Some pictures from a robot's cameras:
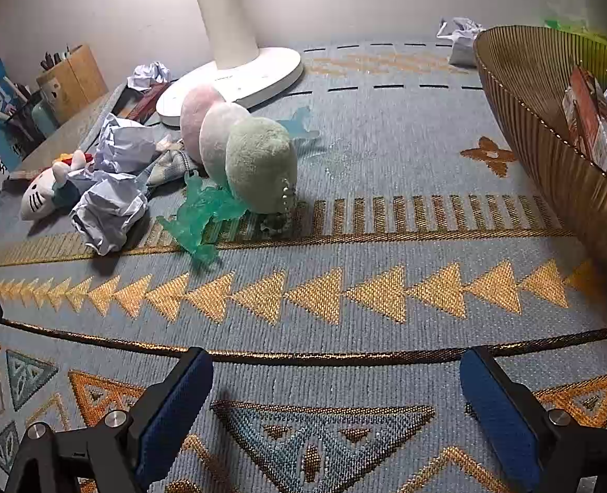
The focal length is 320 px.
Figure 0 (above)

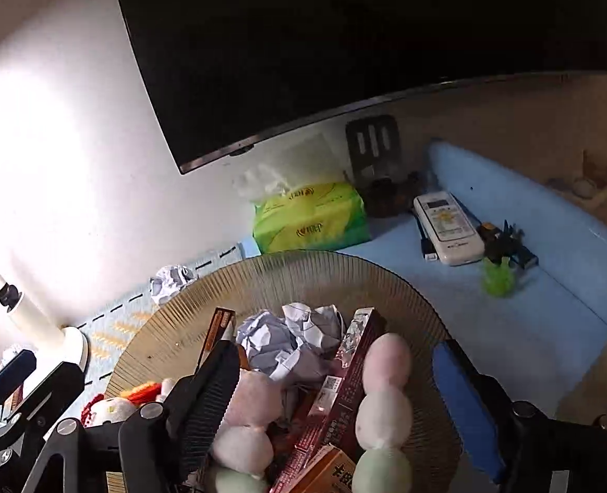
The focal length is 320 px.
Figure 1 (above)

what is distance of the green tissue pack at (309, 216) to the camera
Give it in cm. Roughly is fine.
about 36 centimetres
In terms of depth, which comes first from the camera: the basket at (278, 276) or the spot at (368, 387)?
the spot at (368, 387)
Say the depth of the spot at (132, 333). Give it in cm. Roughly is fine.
about 37 centimetres
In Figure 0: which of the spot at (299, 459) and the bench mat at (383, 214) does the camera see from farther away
the bench mat at (383, 214)
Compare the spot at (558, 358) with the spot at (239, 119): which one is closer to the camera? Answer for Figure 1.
the spot at (558, 358)
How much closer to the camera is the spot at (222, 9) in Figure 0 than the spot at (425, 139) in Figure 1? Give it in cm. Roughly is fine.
15 centimetres
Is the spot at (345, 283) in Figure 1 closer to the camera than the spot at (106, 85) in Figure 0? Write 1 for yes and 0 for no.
1
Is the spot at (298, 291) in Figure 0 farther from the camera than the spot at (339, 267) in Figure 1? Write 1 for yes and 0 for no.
0
